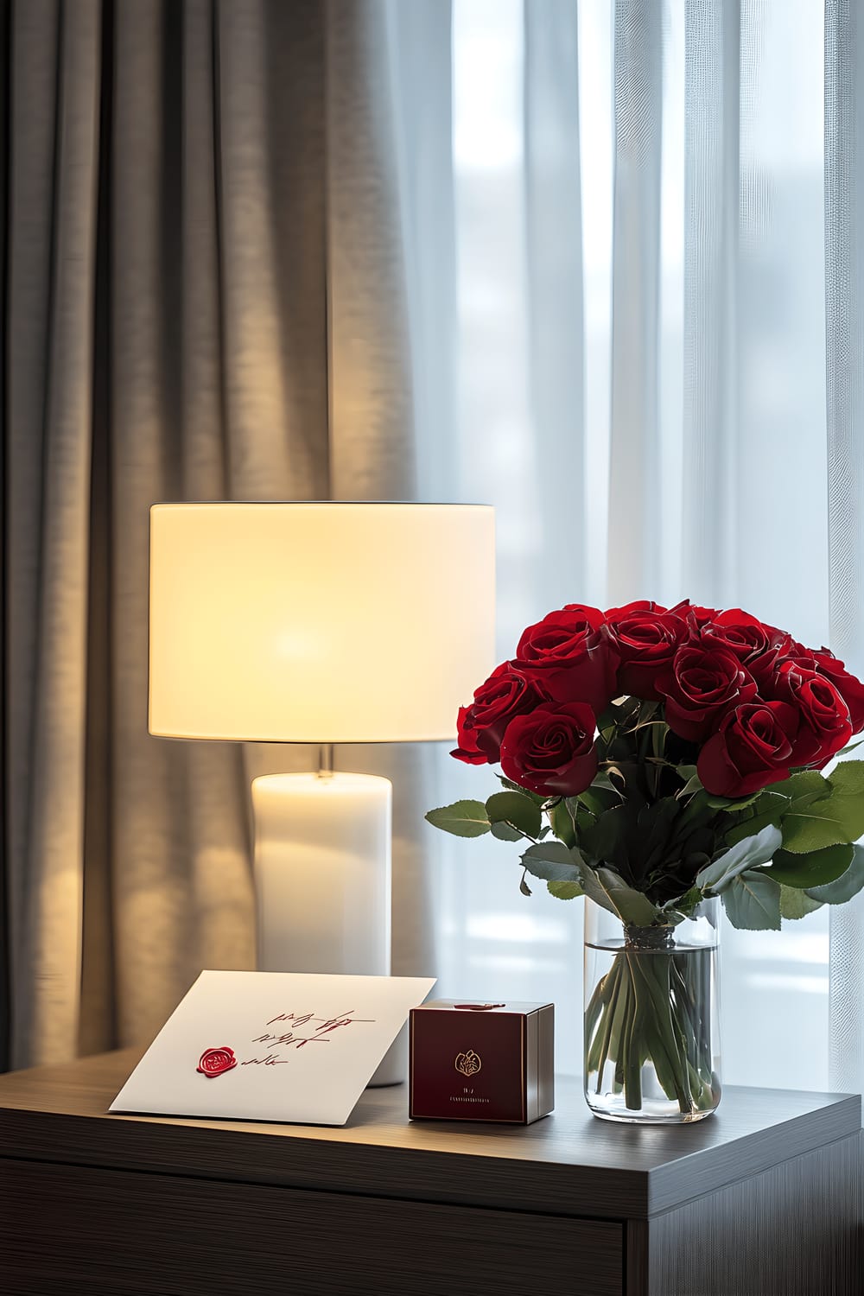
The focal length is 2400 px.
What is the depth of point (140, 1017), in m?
2.225
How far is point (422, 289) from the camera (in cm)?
215.5
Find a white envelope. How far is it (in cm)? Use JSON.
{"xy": [272, 1045], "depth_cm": 180.3}
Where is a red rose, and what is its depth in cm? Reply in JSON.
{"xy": [568, 657], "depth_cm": 165.9}
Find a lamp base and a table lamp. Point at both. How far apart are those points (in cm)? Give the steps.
Lamp base: pixel (326, 881), depth ≈ 190.5 cm
Table lamp: pixel (320, 682), depth ≈ 183.9 cm
Difference in the image plane ≈ 16.0 cm
Depth difference = 190.5 - 183.9 = 6.6 cm
Straight-line distance = √(difference in the image plane² + depth difference²) = √(16.0² + 6.6²) = 17.3 cm
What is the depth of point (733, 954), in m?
2.007
